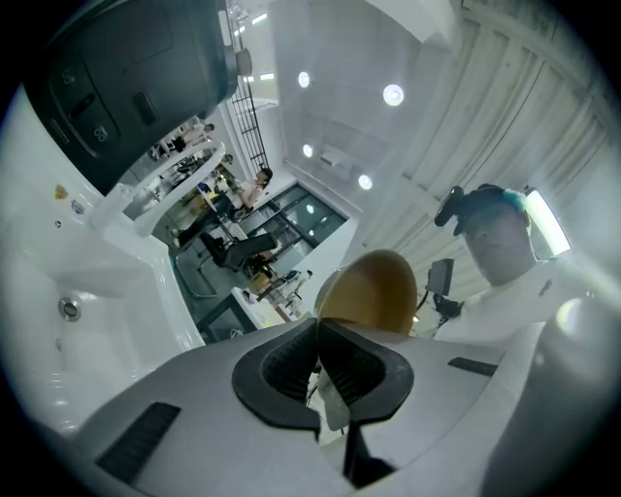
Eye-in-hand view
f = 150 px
Input: which of the bowl at (x=373, y=291) and pixel (x=374, y=342) does the camera see from farther away
Output: bowl at (x=373, y=291)
Input: which of pixel (x=271, y=322) and pixel (x=375, y=210) does the camera see from farther away
Output: pixel (x=375, y=210)
Input: which of pixel (x=308, y=223) and pixel (x=218, y=215) does the camera see from farther away
Output: pixel (x=308, y=223)
Input: which of pixel (x=326, y=124) and pixel (x=305, y=245) does the camera see from farther away
Output: pixel (x=305, y=245)
Input: Measure the bowl at (x=373, y=291) to pixel (x=375, y=210), straight line. Report lengths in metres. Digits only.
Output: 2.20
Input: How long would a straight line from pixel (x=305, y=245) to pixel (x=308, y=223) be (metres)? Digits only.
Output: 0.90
